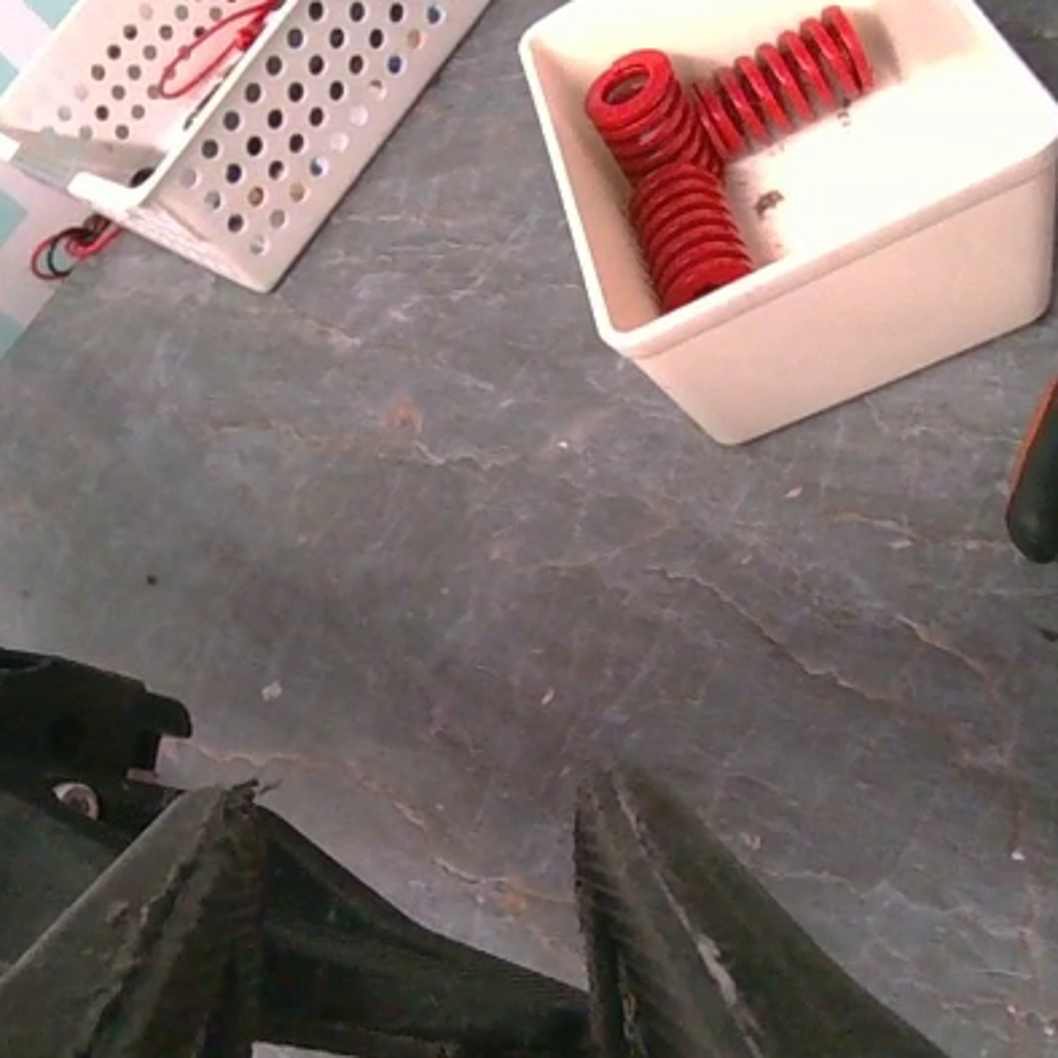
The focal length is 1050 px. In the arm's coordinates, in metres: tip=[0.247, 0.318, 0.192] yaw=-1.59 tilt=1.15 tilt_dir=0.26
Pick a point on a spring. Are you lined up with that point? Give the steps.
Spring: pixel (772, 89)
Spot straight below the gripper: (847, 1039)
Offset right in the picture ≈ 0.045 m, ignoring height (the point only appears left of the landing spot because of the viewpoint)
Offset up in the picture ≈ 0.266 m
Picture right, in the arm's axes = (cos(yaw), sin(yaw)) = (cos(-1.59), sin(-1.59)) = (-0.019, -1.000)
Picture up, in the arm's axes = (-sin(yaw), cos(yaw)) = (1.000, -0.019)
Move = offset right × picture right + offset up × picture up = 0.045 × (-0.019, -1.000) + 0.266 × (1.000, -0.019) = (0.265, -0.050) m
Goal = tip + move = (0.247, 0.318) + (0.265, -0.050) = (0.512, 0.268) m
Length of the move = √(0.265² + (-0.050)²) = 0.270 m
Lined up (within 0.02 m)? 0.270 ≥ 0.02, so no
